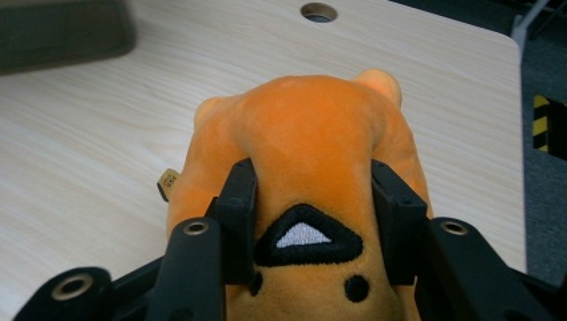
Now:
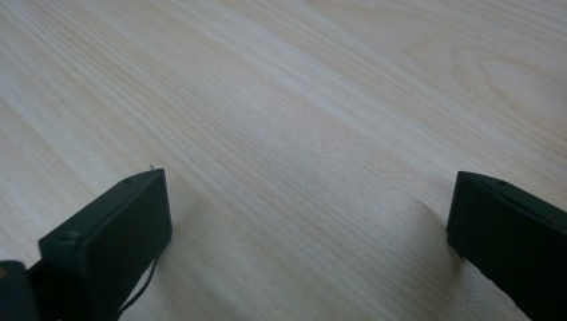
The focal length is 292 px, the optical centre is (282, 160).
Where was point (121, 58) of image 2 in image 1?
[12, 212]
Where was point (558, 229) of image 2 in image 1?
on the gripper
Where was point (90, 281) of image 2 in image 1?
on the gripper
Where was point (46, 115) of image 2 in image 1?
out of view
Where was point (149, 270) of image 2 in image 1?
out of view
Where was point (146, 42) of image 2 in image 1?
[31, 196]
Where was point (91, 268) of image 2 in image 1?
on the gripper
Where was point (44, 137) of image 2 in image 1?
out of view
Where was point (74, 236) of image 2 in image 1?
on the gripper
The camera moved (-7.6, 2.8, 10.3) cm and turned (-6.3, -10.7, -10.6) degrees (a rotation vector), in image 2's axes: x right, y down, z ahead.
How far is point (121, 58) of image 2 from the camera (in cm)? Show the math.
Same point in image 1: (12, 212)
Lens distortion: small
With the camera's turn undone = (12, 212) rotated by (6.3, 10.7, 10.6) degrees = (98, 136)
Parallax in y = 136 − 58 = 78 px
Pixels from centre = 136 − 160 = -24 px
Depth = (focal length × move down − pixels from centre × move ahead) ÷ parallax = (292 × 2.8 − (-24) × 10.3) ÷ 78 = (817.6 − (-247.2)) ÷ 78 = 1064.8 ÷ 78 = 13.7 cm
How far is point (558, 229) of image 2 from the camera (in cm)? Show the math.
Same point in image 1: it moves with the camera, so can't triangulate
Estimated depth ≈ 5.6 cm
